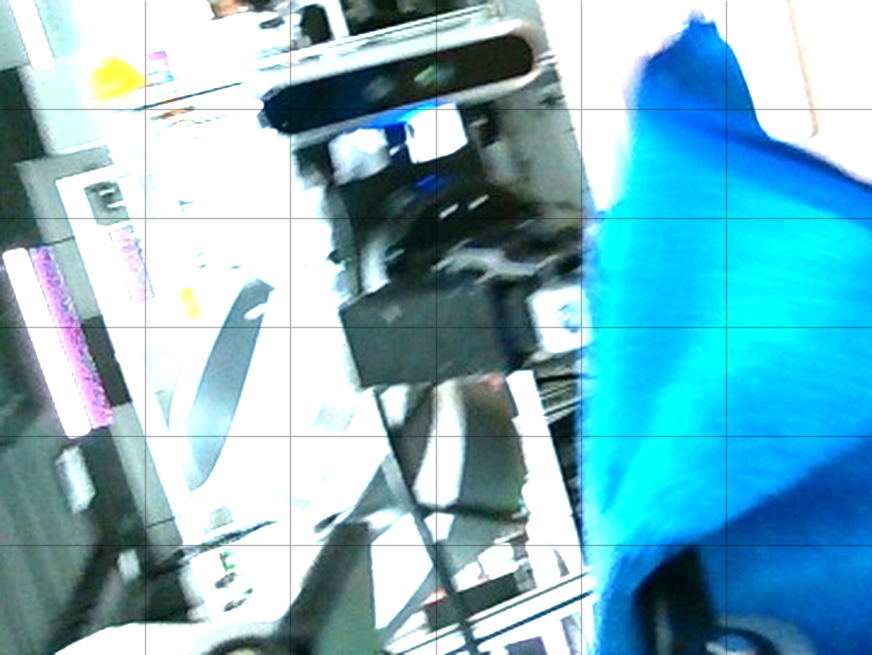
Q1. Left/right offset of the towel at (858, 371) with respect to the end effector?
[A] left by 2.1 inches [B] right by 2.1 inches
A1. [B] right by 2.1 inches

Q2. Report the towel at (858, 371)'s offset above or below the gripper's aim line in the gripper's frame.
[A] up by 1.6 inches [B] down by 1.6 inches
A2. [A] up by 1.6 inches

